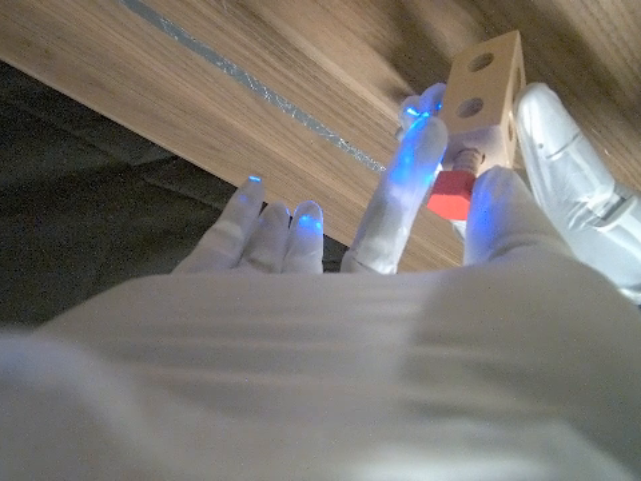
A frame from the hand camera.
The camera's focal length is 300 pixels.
Is the surface at (229, 47) further away from the camera than the surface at (290, 185)? Reply YES or NO.
=> NO
What is the depth value of the surface at (3, 261)? Measure in centimetres. Tell me briefly.
=> Estimated at 40.2 centimetres.
How far is the surface at (222, 42) from me, looking through this camera? Measure in centimetres. Answer in a sentence.
=> It's about 29.8 centimetres away.
How far is the surface at (600, 140) from where the picture was taken? Measure in centimetres. Answer in a sentence.
=> The depth is 27.6 centimetres.
the depth at the surface at (163, 36)? Measure in centimetres. Answer in a sentence.
=> The surface at (163, 36) sits about 31.2 centimetres away.
What's the distance from my viewpoint to the surface at (103, 38)? Measure in centimetres. Tell me briefly.
=> 33.7 centimetres or so.
Distance between the surface at (163, 36) and the surface at (600, 140) please
Measure in centimetres. Tell me briefly.
=> Roughly 43.3 centimetres in a straight line.
